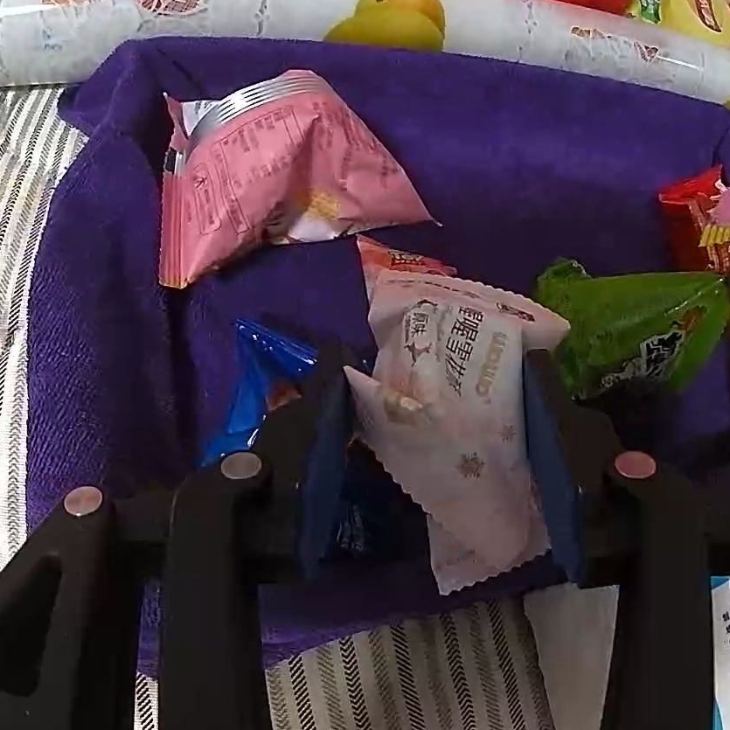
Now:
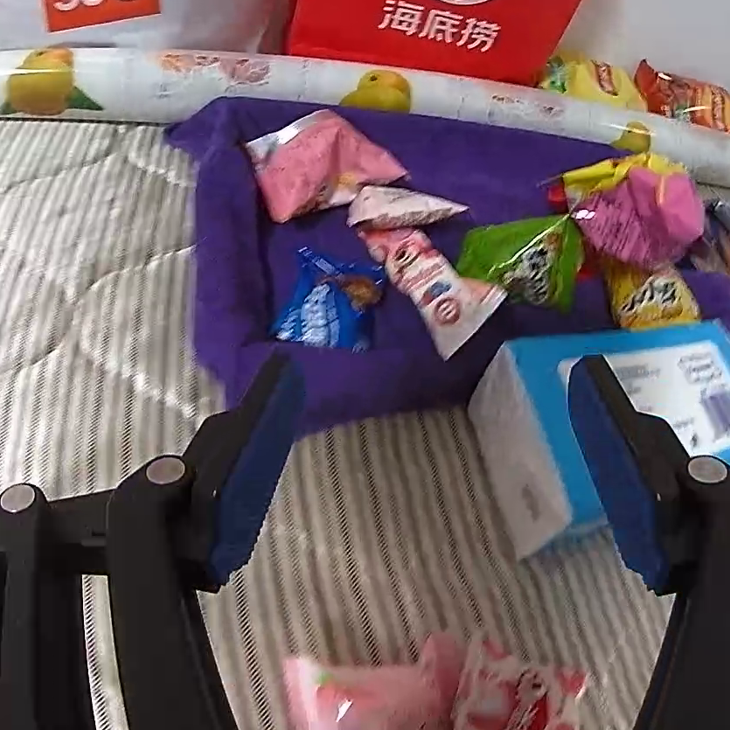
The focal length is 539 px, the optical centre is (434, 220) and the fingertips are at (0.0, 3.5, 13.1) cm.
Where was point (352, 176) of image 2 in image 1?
[333, 203]
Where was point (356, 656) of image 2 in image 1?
out of view
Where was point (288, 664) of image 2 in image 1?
out of view
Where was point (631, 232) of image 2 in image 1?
out of view
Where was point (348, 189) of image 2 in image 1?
[325, 221]
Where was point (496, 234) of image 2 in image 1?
[592, 295]
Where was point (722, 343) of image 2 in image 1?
out of view
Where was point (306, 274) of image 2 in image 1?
[251, 374]
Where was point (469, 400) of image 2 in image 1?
[526, 595]
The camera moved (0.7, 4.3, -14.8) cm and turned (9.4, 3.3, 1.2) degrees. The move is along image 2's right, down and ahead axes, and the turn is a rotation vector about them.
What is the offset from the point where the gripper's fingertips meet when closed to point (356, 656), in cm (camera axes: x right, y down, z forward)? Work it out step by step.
In image 1: out of view, so can't triangulate
Depth ≈ 16.0 cm
Right of the camera ≈ -3.1 cm
Down from the camera ≈ 17.3 cm
From the fingertips = (right, down, depth) - fingertips = (-3.1, 17.3, 16.0) - (0.0, 3.5, 13.1) = (-3.1, 13.8, 2.9) cm
Is that point where the fingertips would close? no
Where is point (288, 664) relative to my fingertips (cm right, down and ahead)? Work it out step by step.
In image 1: out of view, so can't triangulate
Depth ≈ 13.6 cm
Right of the camera ≈ -5.1 cm
Down from the camera ≈ 15.6 cm
From the fingertips = (right, down, depth) - fingertips = (-5.1, 15.6, 13.6) - (0.0, 3.5, 13.1) = (-5.1, 12.1, 0.5) cm
Is that point where the fingertips would close? no
